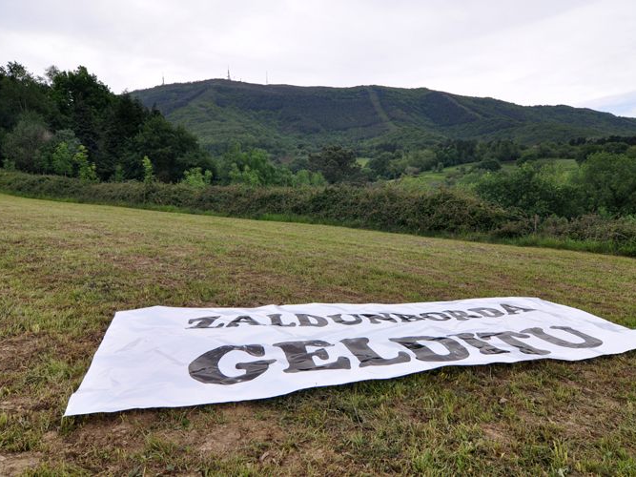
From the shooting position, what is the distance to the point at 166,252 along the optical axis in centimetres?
644

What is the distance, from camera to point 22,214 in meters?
10.3

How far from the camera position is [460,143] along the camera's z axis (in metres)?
72.5

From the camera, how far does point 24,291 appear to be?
13.2 ft

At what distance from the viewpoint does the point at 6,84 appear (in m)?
44.2

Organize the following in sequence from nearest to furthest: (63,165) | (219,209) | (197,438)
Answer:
(197,438) < (219,209) < (63,165)

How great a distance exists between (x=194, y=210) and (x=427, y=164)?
5694 centimetres

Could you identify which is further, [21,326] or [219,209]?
[219,209]

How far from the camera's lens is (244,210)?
19.0 m

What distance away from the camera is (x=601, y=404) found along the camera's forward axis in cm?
227

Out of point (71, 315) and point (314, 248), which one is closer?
point (71, 315)

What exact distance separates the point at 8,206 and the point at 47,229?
7.04 metres

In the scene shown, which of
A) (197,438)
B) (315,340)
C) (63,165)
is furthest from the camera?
(63,165)

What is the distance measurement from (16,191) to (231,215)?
1574 cm

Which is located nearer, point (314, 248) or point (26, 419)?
point (26, 419)

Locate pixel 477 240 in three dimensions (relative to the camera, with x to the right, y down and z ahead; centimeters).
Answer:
(571, 8, 1311)

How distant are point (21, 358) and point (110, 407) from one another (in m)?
1.07

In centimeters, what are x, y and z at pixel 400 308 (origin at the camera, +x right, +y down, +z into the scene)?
(91, 77, 407)

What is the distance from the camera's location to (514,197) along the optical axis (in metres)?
32.5

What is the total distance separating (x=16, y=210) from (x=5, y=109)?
41575 mm

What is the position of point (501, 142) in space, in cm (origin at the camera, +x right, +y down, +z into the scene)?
(3429, -1792, 6819)

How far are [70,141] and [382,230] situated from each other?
1334 inches

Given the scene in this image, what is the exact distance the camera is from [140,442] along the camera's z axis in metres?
1.91
